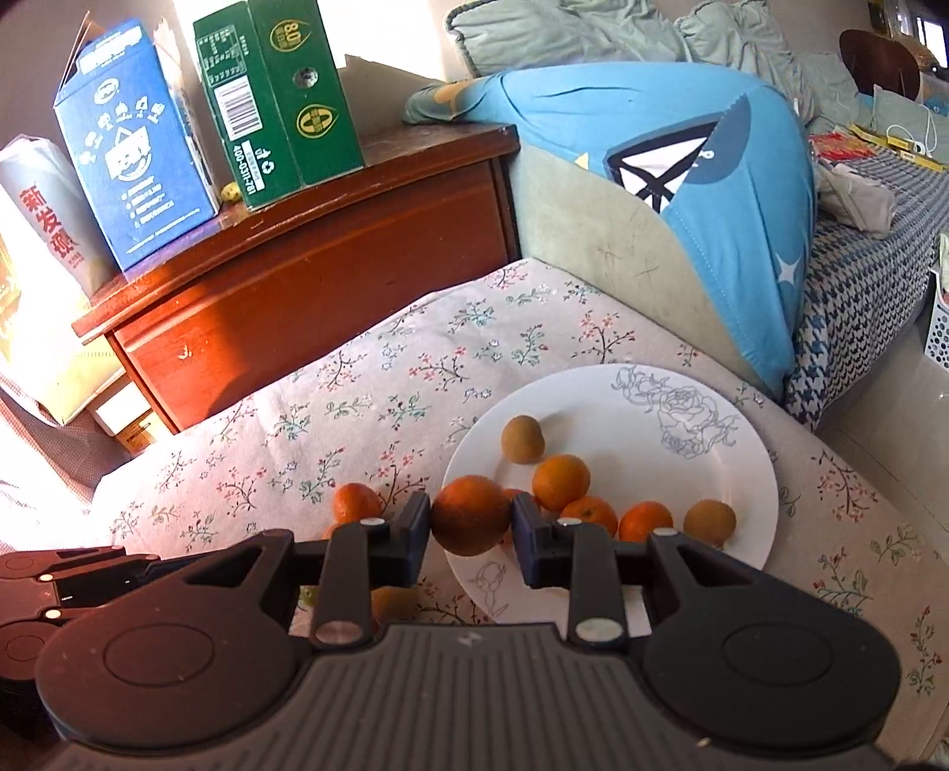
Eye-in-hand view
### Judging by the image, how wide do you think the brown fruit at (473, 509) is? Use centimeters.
2.7 centimeters

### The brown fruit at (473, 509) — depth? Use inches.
5.3 inches

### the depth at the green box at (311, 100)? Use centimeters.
29.3 centimeters

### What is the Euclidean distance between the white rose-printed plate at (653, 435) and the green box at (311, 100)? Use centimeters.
37.4 centimeters

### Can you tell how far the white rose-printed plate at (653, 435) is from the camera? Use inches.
10.7 inches

